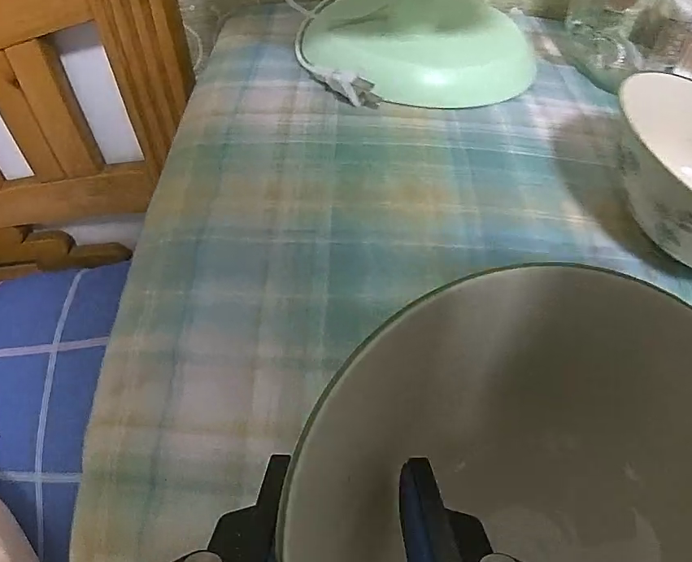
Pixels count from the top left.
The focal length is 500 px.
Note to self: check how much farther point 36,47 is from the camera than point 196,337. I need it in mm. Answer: 179 mm.
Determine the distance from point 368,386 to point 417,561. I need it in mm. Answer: 37 mm.
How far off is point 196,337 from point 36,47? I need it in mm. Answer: 393 mm.
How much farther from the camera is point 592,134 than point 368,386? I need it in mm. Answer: 186 mm.
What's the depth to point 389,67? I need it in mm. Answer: 295 mm.
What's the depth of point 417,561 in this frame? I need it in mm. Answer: 78 mm.
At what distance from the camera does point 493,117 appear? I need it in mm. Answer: 292 mm.
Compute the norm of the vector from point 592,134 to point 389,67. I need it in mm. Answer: 136 mm.
